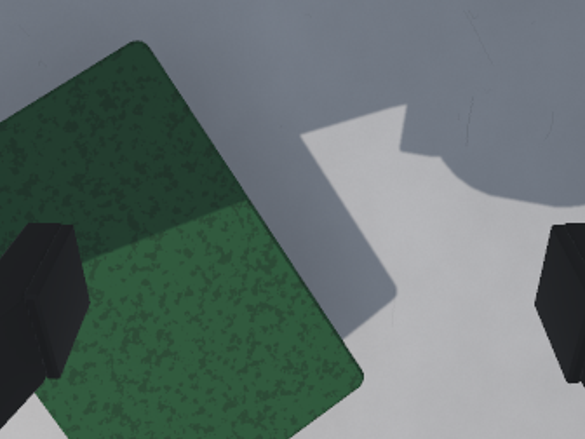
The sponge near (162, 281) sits 18 cm from the camera.
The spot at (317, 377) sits 19 cm from the camera.
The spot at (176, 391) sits 18 cm from the camera.
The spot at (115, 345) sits 18 cm from the camera.
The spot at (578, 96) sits 23 cm from the camera.
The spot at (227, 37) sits 21 cm from the camera.
